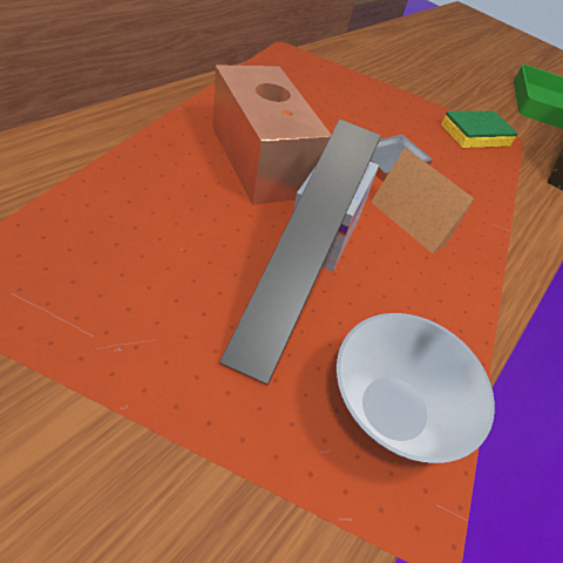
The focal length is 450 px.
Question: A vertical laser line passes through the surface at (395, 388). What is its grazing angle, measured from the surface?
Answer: Roughly 90 degrees

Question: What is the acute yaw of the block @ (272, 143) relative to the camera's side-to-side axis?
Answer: Roughly 68 degrees

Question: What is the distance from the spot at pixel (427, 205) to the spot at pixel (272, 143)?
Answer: Roughly 0.180 m

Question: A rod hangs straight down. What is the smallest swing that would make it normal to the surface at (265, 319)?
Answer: Roughly 28 degrees

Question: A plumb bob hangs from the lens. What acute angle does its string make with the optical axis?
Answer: Roughly 42 degrees

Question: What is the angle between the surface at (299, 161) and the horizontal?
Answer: Roughly 90 degrees

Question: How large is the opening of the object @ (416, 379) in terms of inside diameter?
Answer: Roughly 0.113 m

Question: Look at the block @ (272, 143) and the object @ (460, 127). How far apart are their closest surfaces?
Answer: Roughly 0.273 m

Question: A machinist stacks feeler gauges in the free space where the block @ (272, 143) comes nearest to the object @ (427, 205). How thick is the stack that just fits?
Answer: Roughly 0.066 m

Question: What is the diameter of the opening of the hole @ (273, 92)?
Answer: Roughly 0.039 m

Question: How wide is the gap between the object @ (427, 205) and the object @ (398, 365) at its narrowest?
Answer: Roughly 0.149 m

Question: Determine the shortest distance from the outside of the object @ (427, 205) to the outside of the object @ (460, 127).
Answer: Roughly 0.201 m

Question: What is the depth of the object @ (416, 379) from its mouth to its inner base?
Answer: Roughly 0.046 m

